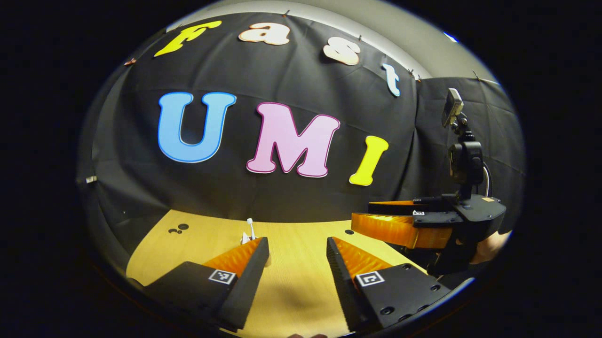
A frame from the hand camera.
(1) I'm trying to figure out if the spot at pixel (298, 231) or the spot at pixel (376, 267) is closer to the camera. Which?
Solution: the spot at pixel (376, 267)
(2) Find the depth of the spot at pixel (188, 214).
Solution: around 60.6 cm
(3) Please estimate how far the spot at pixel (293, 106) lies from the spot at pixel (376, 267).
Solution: around 61.1 cm
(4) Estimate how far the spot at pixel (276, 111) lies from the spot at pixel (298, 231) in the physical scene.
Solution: around 64.5 cm
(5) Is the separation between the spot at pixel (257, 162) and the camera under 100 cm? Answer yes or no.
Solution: yes
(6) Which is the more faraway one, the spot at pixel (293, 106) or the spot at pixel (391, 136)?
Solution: the spot at pixel (391, 136)
